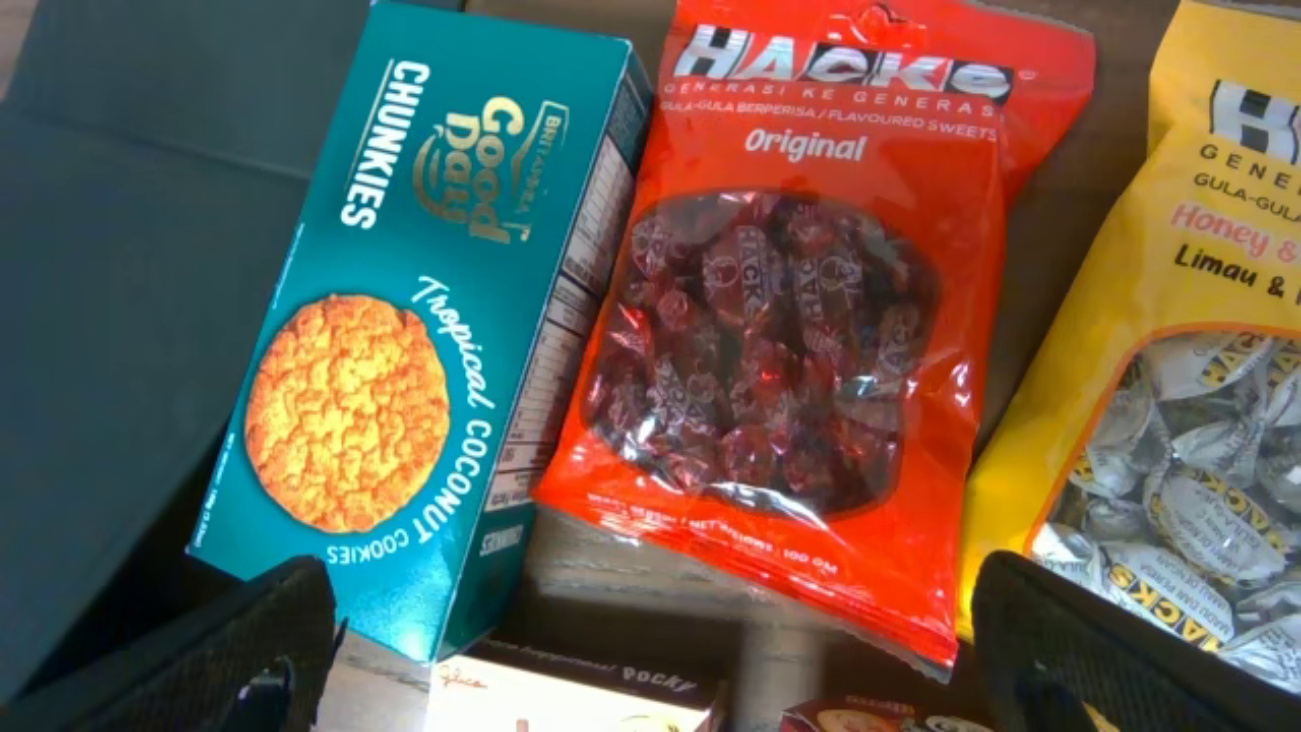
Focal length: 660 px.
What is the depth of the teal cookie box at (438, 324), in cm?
18.0
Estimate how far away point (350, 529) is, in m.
0.165
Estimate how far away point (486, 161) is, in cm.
16.8
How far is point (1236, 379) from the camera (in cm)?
13.5
